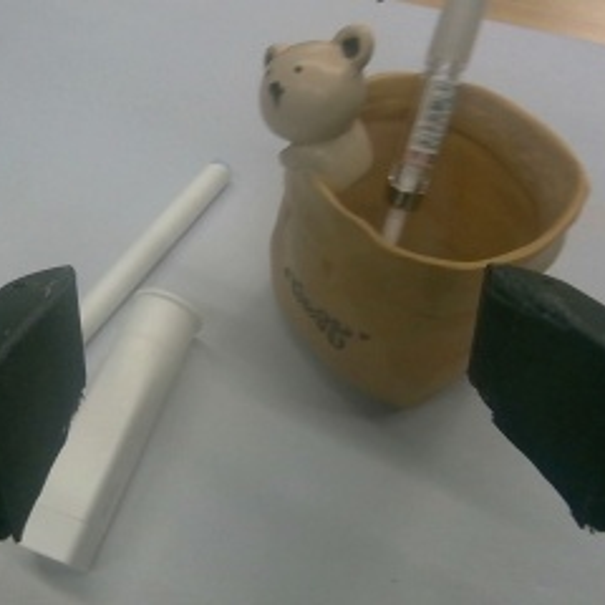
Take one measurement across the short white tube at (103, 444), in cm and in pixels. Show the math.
Physical size ~ 8.8 cm
Edges: (51, 559), (171, 295)
Size in the image = sqrt((171 - 51)**2 + (559 - 295)**2) = 290 px
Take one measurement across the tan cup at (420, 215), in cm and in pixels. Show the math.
Physical size ~ 9.2 cm
Edges: (313, 348), (512, 104)
Size in the image = sqrt((512 - 313)**2 + (348 - 104)**2) = 315 px
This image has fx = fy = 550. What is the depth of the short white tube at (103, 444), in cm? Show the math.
Distance = focal length * physical size / size in the image = 550 * 8.8 / 290 = 16.7 cm
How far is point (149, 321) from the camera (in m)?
0.18
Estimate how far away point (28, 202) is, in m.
0.26
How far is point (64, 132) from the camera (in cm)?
28.5
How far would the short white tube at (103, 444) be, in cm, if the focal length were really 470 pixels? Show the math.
Distance = focal length * physical size / size in the image = 470 * 8.8 / 290 = 14.3 cm
